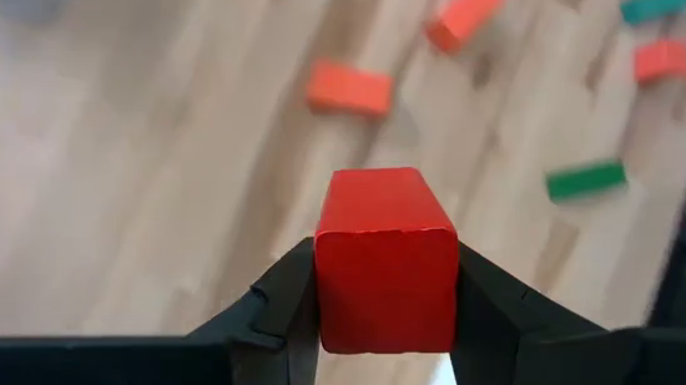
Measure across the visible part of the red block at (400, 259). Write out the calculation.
True span ≈ 3.0 cm
Endpoints: (315, 262), (459, 258)
Apparent span = √((459 − 315)² + (262 − 258)²) = 144 px
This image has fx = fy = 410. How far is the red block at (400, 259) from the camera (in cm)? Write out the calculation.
Distance = focal length × true span ÷ apparent span = 410 × 3.0 ÷ 144 = 8.5 cm
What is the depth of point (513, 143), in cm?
36.8
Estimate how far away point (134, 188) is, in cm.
30.7
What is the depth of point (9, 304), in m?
0.29
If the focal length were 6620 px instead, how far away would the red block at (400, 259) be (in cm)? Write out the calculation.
Distance = focal length × true span ÷ apparent span = 6620 × 3.0 ÷ 144 = 137.9 cm
